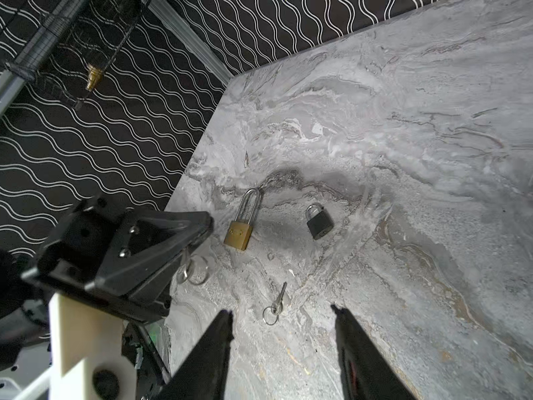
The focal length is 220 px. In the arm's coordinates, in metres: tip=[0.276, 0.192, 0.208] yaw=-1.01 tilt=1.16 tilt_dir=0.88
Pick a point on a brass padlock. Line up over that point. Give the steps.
Brass padlock: pixel (239, 231)
Where the gripper would land: (393, 338)
Error right in the image: about -0.223 m
Error up in the image: about 0.167 m
Image right, in the arm's axes = (cos(yaw), sin(yaw)) = (cos(-1.01), sin(-1.01)) = (0.532, -0.847)
Image up, in the arm's axes = (-sin(yaw), cos(yaw)) = (0.847, 0.532)
Move = error right * image right + error up * image up = -0.223 * (0.532, -0.847) + 0.167 * (0.847, 0.532) = (0.023, 0.278) m
New position = tip + move = (0.276, 0.192) + (0.023, 0.278) = (0.299, 0.470) m
Length of the move = sqrt(0.023^2 + 0.278^2) = 0.279 m
Lined up already (within 0.02 m)? 0.279 >= 0.02, so no
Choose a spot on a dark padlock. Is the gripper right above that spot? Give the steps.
Dark padlock: pixel (319, 221)
Where the gripper would land: (393, 338)
Error right in the image: about -0.063 m
Error up in the image: about 0.139 m
Image right, in the arm's axes = (cos(yaw), sin(yaw)) = (cos(-1.01), sin(-1.01)) = (0.532, -0.847)
Image up, in the arm's axes = (-sin(yaw), cos(yaw)) = (0.847, 0.532)
Move = error right * image right + error up * image up = -0.063 * (0.532, -0.847) + 0.139 * (0.847, 0.532) = (0.084, 0.127) m
New position = tip + move = (0.276, 0.192) + (0.084, 0.127) = (0.360, 0.319) m
Length of the move = sqrt(0.084^2 + 0.127^2) = 0.152 m
Lined up (within 0.02 m)? 0.152 >= 0.02, so no
